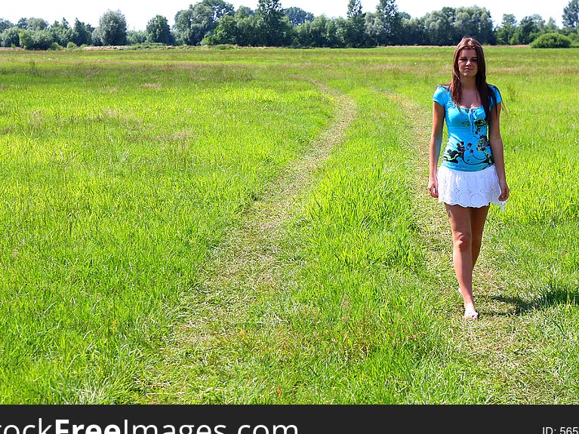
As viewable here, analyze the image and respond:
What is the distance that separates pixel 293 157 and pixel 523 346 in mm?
8053

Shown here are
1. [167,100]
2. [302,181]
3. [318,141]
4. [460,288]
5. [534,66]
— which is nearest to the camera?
[460,288]

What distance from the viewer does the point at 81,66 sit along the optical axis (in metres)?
45.1

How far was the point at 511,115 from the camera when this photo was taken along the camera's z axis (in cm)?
1783

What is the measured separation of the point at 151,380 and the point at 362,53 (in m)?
78.1

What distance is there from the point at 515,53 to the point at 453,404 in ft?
248

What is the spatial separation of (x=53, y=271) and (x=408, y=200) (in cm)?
496

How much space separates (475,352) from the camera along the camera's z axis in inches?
183

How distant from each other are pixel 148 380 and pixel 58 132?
11507mm

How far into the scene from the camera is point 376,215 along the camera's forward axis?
7.93 meters

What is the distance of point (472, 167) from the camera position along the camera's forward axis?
208 inches

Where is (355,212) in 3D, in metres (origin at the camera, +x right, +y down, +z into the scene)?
(0.84, -0.06, 7.98)

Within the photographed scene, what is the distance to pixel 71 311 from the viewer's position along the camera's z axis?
16.8 feet

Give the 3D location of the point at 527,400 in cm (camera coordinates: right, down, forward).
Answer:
(150, 116, 396)

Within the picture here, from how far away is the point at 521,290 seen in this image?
19.0 feet

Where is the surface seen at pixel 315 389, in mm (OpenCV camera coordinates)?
(167, 1118, 4076)

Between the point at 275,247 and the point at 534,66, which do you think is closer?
the point at 275,247

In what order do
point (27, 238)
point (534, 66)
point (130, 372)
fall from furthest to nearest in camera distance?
point (534, 66)
point (27, 238)
point (130, 372)

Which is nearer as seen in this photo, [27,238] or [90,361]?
[90,361]

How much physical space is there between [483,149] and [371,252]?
71.9 inches

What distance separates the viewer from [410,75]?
36888mm

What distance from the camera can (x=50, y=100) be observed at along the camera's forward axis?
21749mm

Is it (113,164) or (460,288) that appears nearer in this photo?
(460,288)
